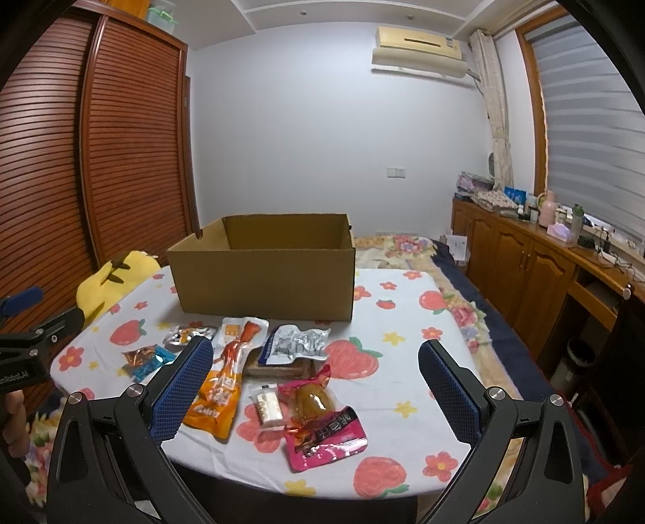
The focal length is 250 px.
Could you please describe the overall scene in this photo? A table with a fruit-and-flower patterned cloth holds a brown cardboard box and a group of packaged items in a bedroom. Behind it are louvered wooden wardrobe doors, a white wall with an air conditioner, and a wooden cabinet under a window. Black gripper arms with dark blue pads reach in from the bottom of the view.
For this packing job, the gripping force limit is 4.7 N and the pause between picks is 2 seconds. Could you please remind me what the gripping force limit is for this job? 4.7 N
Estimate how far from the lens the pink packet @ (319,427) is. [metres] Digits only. 0.198
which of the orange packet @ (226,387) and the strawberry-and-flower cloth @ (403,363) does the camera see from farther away strawberry-and-flower cloth
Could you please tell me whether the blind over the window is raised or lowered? The blind is lowered over the window.
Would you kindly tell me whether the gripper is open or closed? Open
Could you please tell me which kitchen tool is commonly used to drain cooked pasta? A colander
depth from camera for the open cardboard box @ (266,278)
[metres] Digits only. 0.359
